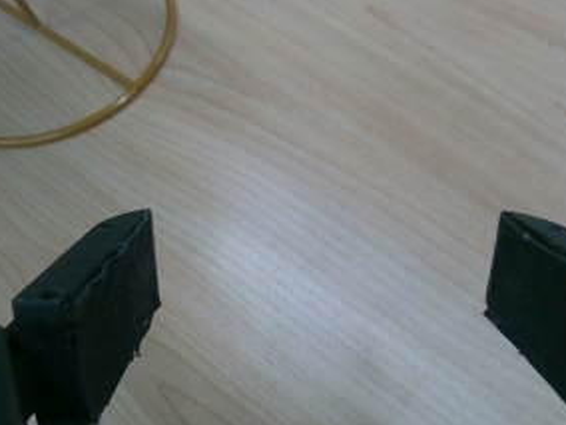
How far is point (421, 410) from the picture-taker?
172 mm

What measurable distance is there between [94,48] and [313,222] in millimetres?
162

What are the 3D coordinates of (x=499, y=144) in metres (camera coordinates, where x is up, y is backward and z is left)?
(0.034, -0.215, -0.108)

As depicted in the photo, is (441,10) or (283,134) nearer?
(283,134)

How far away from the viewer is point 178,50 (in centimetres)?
24.2

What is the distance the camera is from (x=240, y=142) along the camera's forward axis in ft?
0.718

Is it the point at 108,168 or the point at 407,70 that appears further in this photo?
the point at 407,70

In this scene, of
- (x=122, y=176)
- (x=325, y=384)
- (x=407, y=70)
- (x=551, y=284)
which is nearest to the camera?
(x=551, y=284)

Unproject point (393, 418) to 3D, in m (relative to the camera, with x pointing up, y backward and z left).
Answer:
(-0.081, -0.171, -0.043)

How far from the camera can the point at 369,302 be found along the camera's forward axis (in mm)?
188

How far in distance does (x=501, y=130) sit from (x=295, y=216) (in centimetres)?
11.5

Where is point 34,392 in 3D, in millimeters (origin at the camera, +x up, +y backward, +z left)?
(-27, -66, 38)

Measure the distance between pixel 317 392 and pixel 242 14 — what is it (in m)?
0.207

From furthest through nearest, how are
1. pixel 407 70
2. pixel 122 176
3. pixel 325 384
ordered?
pixel 407 70, pixel 122 176, pixel 325 384

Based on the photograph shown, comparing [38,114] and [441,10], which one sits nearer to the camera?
[38,114]

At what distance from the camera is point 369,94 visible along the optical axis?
0.228 metres

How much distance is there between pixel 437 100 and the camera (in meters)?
0.226

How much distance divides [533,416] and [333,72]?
0.183m

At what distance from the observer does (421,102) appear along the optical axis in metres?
0.226

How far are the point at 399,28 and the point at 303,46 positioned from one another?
0.057 metres

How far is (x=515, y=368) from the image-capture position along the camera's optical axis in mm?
177

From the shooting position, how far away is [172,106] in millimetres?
228

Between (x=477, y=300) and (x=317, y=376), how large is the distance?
2.99 inches
